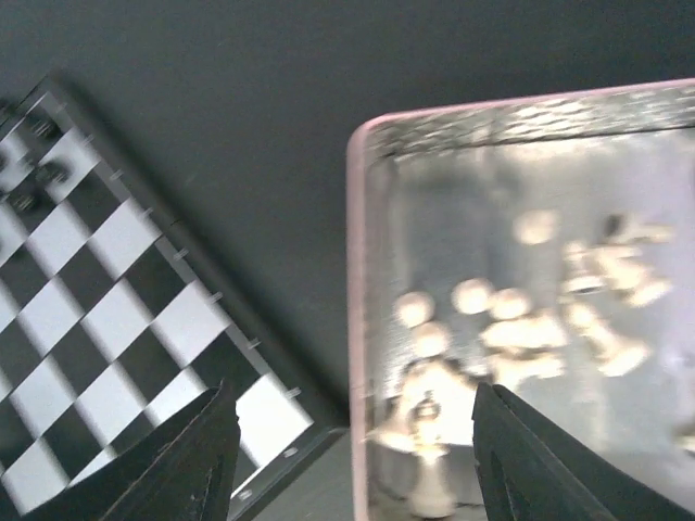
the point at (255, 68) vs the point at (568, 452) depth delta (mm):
185
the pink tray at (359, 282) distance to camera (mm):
181
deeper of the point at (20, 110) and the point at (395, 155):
point at (20, 110)
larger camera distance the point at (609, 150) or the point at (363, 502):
point at (609, 150)
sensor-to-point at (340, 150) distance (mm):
230
